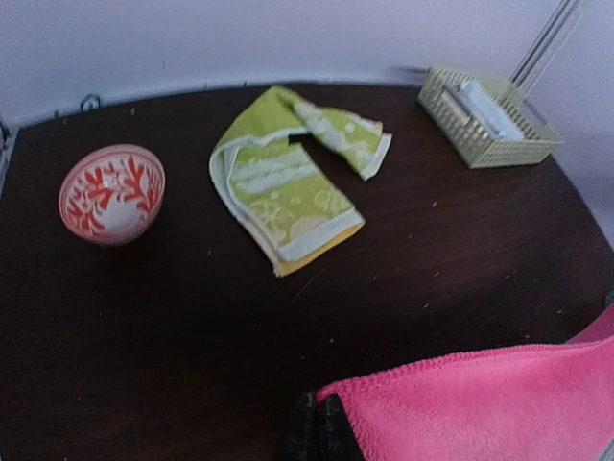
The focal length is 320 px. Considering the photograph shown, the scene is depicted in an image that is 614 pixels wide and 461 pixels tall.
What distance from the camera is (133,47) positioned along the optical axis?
0.372 meters

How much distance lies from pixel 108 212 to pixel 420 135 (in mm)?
485

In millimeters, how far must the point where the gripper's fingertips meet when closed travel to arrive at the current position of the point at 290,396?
200

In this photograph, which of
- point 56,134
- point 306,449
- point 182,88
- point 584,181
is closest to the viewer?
point 306,449

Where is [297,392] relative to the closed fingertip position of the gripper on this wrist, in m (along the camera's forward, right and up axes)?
(0.181, -0.017, -0.086)

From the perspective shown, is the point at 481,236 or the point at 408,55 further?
the point at 408,55

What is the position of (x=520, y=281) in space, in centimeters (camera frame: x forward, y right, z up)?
(40.9, 30.3, -6.1)

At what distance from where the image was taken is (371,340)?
31.6 centimetres

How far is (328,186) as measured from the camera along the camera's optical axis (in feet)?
1.284

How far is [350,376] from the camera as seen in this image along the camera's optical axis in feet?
0.957

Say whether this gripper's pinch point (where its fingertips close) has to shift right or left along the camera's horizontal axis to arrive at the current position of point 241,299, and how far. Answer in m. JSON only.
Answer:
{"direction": "left", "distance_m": 0.073}

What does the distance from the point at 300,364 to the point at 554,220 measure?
55.4 centimetres

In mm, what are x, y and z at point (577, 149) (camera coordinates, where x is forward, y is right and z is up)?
(626, 681, 236)

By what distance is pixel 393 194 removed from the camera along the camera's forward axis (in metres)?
0.428

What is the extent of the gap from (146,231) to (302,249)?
0.562 ft

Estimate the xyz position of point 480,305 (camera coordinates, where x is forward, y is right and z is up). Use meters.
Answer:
(0.369, 0.210, -0.083)

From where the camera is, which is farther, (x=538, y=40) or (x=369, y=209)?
(x=538, y=40)

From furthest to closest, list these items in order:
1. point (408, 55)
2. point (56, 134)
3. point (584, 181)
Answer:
point (584, 181) > point (408, 55) > point (56, 134)

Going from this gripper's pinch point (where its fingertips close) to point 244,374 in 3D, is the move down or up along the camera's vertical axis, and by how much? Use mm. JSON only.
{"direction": "down", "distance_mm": 68}

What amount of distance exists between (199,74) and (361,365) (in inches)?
19.28

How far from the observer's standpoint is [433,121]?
55.7 centimetres

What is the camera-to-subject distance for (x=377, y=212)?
1.327ft

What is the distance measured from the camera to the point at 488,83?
59.8cm

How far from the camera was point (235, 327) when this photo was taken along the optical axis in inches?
11.49

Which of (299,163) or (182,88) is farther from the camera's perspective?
(182,88)

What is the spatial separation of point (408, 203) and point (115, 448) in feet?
1.442

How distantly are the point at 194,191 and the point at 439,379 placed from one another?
32.7 centimetres
